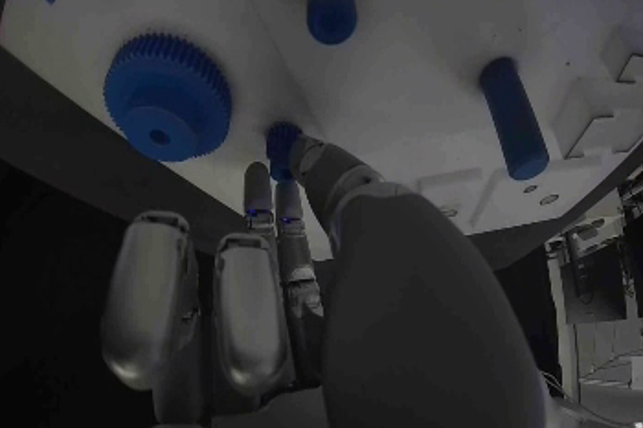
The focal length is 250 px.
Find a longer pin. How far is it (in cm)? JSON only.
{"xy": [515, 116], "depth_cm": 7.2}
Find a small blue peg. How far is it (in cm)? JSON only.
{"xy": [283, 142], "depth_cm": 12.3}
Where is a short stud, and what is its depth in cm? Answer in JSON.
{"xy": [329, 6], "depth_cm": 5.0}
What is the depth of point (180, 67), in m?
0.074
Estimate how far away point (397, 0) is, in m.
0.061
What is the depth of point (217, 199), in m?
0.194
